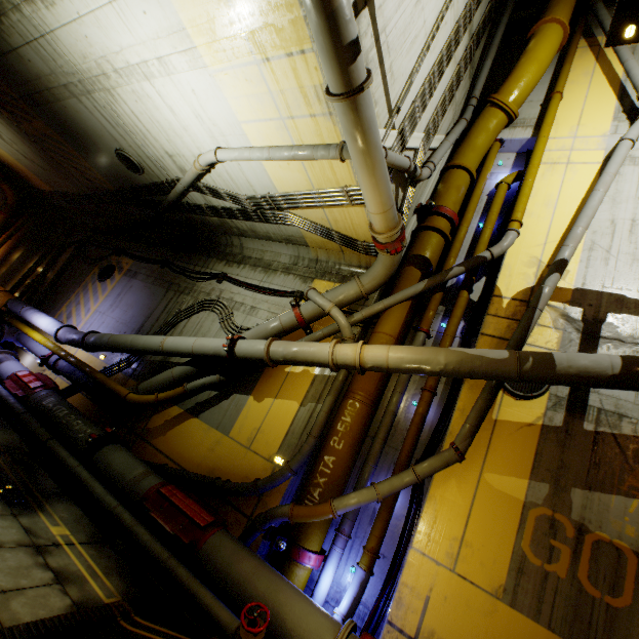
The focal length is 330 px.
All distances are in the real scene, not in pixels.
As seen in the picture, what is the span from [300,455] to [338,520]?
140 cm

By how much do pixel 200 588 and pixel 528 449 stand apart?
213 inches

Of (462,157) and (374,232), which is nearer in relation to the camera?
(374,232)

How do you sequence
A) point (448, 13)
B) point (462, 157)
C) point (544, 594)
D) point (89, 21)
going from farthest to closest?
point (462, 157), point (448, 13), point (89, 21), point (544, 594)

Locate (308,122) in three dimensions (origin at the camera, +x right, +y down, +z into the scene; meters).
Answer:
(-0.19, -3.29, 5.50)

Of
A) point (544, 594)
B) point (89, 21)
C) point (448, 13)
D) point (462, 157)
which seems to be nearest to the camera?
point (544, 594)

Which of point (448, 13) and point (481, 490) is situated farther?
point (448, 13)

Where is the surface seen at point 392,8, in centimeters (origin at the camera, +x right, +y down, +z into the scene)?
(119, -508, 537)

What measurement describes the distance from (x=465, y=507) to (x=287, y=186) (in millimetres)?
6950

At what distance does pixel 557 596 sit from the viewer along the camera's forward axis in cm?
446

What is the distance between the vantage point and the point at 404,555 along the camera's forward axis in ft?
18.4

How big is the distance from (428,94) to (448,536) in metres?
8.52

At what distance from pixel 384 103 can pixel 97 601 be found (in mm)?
8376

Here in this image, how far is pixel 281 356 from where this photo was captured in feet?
21.7

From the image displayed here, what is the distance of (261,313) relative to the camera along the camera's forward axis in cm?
900

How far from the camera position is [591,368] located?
4.58 metres

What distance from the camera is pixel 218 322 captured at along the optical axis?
30.4 feet

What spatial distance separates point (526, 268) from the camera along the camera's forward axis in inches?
273

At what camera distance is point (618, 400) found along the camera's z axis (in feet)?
17.3

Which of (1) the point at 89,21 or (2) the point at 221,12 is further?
(1) the point at 89,21

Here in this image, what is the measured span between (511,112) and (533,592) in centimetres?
1024

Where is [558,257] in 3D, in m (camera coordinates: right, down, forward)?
(4.58, -1.18, 6.28)

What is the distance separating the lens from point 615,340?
5702 millimetres
